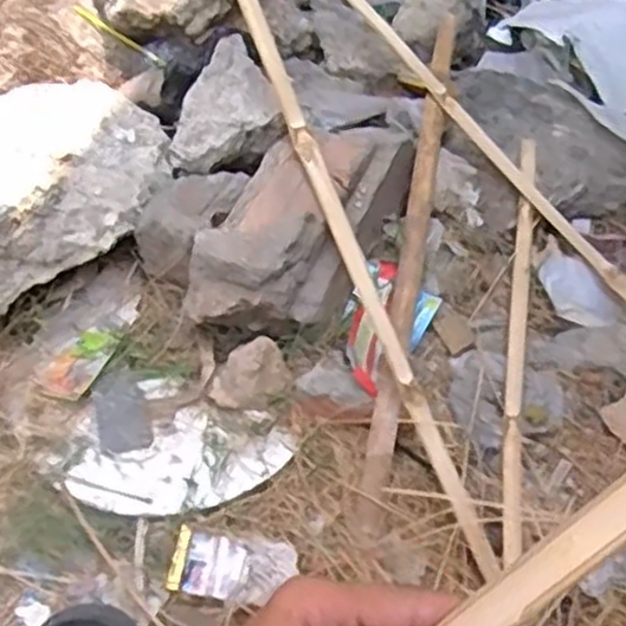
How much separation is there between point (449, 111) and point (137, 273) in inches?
18.96

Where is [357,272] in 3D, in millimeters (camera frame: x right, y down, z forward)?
(53, -48, 990)

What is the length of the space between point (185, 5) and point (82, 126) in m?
0.278

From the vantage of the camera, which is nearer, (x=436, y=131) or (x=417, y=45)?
(x=436, y=131)

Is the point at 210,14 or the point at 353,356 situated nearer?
the point at 353,356

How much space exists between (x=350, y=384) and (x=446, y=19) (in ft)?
2.036

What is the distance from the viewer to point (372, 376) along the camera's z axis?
38.30 inches

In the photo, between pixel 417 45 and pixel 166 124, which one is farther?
pixel 417 45

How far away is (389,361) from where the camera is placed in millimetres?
951

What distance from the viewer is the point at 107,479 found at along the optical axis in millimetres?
962

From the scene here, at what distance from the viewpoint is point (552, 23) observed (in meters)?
1.291

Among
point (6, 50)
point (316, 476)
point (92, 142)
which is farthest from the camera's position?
point (6, 50)

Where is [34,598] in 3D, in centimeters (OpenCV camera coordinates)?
(-29.0, 29.7, 90.1)

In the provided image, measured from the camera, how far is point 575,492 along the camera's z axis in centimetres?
93.5

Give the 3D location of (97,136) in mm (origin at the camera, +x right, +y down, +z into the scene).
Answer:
(-278, -228, 1087)

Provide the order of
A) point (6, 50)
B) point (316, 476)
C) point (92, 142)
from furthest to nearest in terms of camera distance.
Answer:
point (6, 50), point (92, 142), point (316, 476)

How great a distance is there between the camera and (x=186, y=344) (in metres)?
1.031

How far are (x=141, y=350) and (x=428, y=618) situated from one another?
28.52 inches

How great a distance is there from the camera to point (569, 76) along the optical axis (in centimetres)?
126.6

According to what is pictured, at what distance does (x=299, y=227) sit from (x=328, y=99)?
1.189ft

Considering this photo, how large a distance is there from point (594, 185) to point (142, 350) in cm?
64.5

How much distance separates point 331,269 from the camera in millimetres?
1011

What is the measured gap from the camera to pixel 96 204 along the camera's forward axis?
102.8 centimetres
